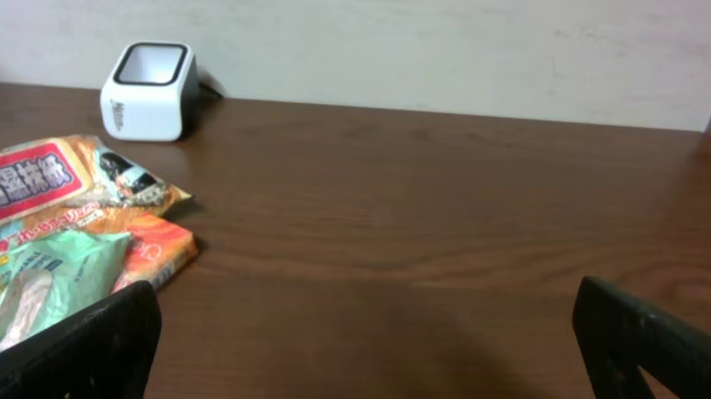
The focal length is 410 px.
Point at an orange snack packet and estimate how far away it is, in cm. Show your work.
Pixel: (161, 250)
Endpoints: (126, 252), (184, 264)
Span in the image = sqrt((184 - 126)^2 + (264 - 252)^2) = 59 px
Actual span ≈ 4.0 cm
Depth = focal length * actual span / span in the image = 410 * 4.0 / 59 = 27.8 cm
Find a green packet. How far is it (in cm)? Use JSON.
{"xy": [64, 265], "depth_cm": 24.4}
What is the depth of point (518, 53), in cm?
56.7
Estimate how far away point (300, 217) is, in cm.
37.6
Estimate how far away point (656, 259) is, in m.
0.361
